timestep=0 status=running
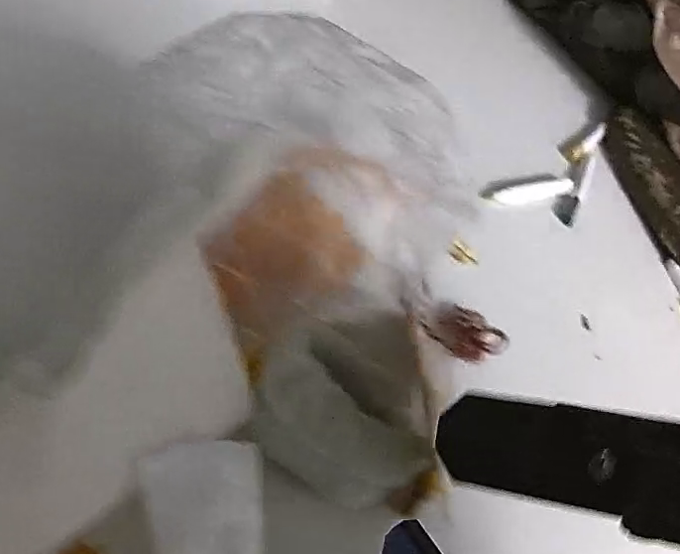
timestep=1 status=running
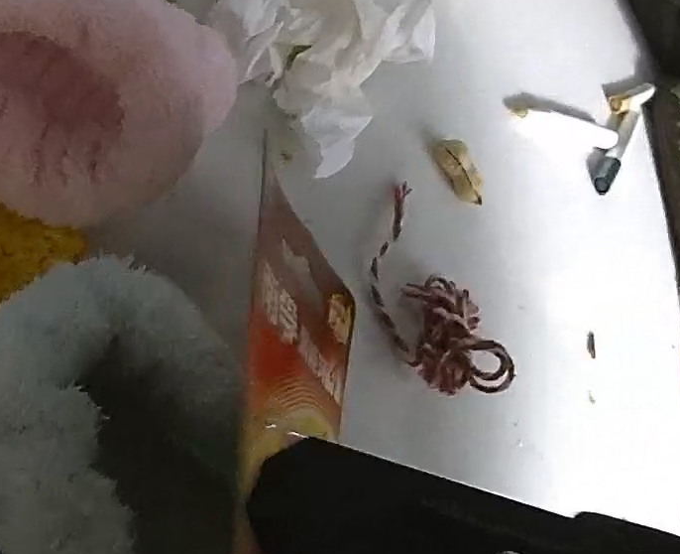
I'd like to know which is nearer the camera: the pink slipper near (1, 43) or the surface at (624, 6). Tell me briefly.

The pink slipper near (1, 43) is closer.

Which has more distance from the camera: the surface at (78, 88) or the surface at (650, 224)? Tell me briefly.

The more distant is the surface at (650, 224).

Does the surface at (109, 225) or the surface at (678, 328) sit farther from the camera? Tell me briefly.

The surface at (678, 328).

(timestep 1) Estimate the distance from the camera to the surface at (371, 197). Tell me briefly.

193 mm or so.

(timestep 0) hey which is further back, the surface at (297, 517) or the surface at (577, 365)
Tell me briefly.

The surface at (577, 365) is further.

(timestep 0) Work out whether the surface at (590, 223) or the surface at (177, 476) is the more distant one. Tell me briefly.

My answer is the surface at (590, 223).

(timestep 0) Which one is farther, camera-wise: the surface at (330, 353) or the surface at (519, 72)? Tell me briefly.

The surface at (519, 72) sits farther back.

